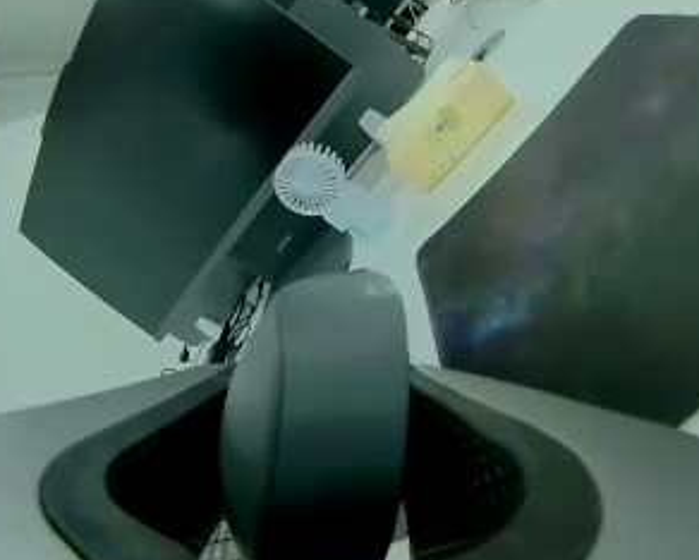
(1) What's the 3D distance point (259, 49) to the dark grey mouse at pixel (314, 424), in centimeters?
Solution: My estimate is 36.1 cm.
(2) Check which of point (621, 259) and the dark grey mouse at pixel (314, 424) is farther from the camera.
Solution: Point (621, 259) is the more distant one.
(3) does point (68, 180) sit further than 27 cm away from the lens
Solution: yes
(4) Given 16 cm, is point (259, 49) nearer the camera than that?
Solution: no
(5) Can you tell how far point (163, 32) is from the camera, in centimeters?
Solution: Roughly 29.7 cm from the viewpoint.
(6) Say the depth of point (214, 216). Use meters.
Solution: Roughly 0.428 m from the viewpoint.
